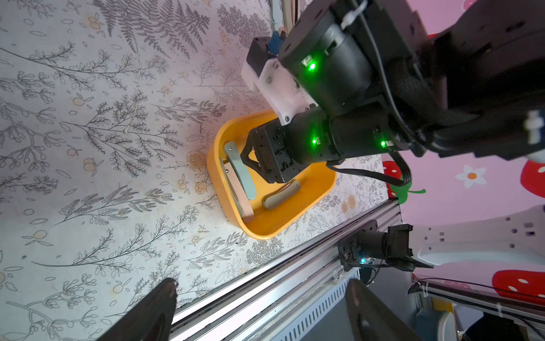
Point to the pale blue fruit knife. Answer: (240, 171)
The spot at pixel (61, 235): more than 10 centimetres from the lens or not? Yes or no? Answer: yes
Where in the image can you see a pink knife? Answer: (243, 203)
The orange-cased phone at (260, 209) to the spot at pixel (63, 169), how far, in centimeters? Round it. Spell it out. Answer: not in the image
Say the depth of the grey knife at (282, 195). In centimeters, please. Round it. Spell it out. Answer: thirty-six centimetres
